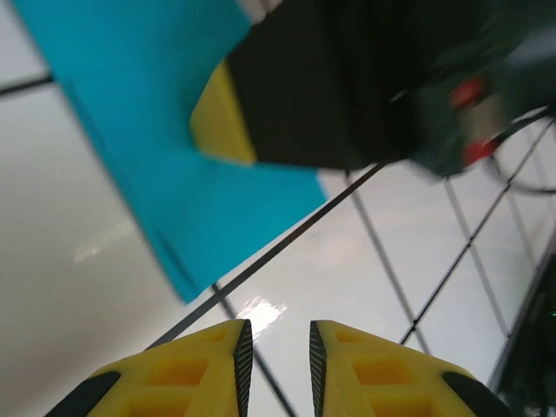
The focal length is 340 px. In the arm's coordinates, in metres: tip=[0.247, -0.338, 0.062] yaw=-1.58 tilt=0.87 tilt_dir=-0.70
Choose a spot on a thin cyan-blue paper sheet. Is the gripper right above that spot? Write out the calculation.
Thin cyan-blue paper sheet: at (132, 62)
Spot straight below the gripper: (197, 313)
Gap right in the image: about -0.032 m
Gap up in the image: about 0.097 m
Image right, in the arm's axes = (cos(yaw), sin(yaw)) = (cos(-1.58), sin(-1.58)) = (-0.009, -1.000)
Image up, in the arm's axes = (-sin(yaw), cos(yaw)) = (1.000, -0.009)
Move = gap right * image right + gap up * image up = -0.032 * (-0.009, -1.000) + 0.097 * (1.000, -0.009) = (0.097, 0.031) m
New position = tip + move = (0.247, -0.338) + (0.097, 0.031) = (0.344, -0.307) m
Distance to move = sqrt(0.097^2 + 0.031^2) = 0.102 m
Lined up (within 0.02 m)? 0.102 >= 0.02, so no
